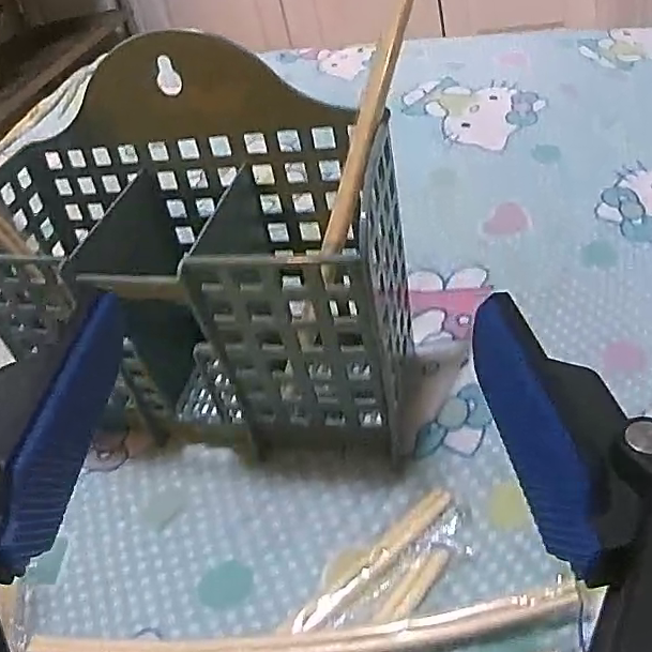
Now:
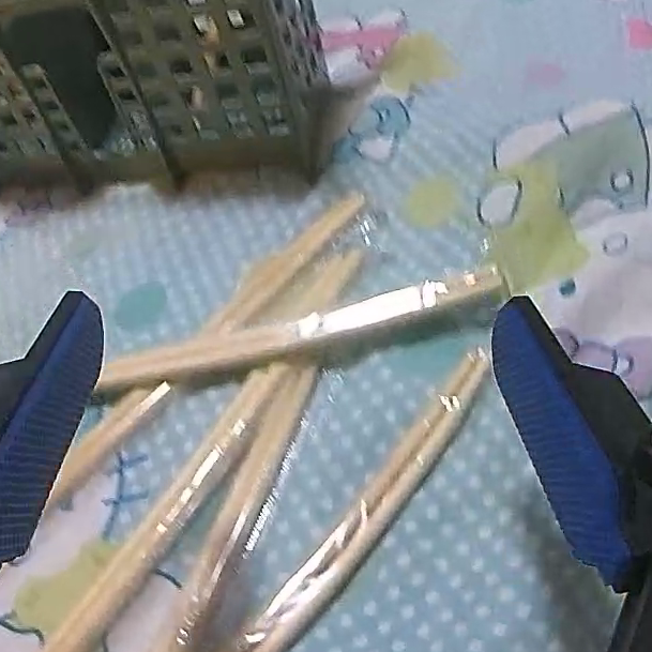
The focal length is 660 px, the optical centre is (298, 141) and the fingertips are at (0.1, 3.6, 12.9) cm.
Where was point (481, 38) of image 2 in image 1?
[563, 307]
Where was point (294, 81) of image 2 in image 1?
[388, 363]
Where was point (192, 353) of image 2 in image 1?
[279, 646]
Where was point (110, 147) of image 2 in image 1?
[193, 410]
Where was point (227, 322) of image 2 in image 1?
[313, 613]
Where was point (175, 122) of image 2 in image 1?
[265, 405]
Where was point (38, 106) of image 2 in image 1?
[122, 370]
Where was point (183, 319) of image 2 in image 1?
[269, 603]
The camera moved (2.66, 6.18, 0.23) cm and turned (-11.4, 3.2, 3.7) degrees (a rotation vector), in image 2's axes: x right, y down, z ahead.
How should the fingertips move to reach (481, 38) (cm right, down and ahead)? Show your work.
Match in image 1: (563, 307)
Lens distortion: too large to triangulate
Estimated depth ≈ 29.8 cm
Right of the camera ≈ 8.6 cm
Down from the camera ≈ -4.8 cm
Offset = (right, down, depth) − fingertips = (8.6, -4.8, 29.8) − (0.1, 3.6, 12.9) = (8.5, -8.4, 16.9) cm
Would closing now pinch that exact spot? no
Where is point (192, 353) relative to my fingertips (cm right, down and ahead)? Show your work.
Match in image 1: (279, 646)
Lens distortion: too large to triangulate
Estimated depth ≈ 19.4 cm
Right of the camera ≈ -3.3 cm
Down from the camera ≈ 6.6 cm
Offset = (right, down, depth) − fingertips = (-3.3, 6.6, 19.4) − (0.1, 3.6, 12.9) = (-3.4, 3.0, 6.5) cm
Would closing now pinch that exact spot? no
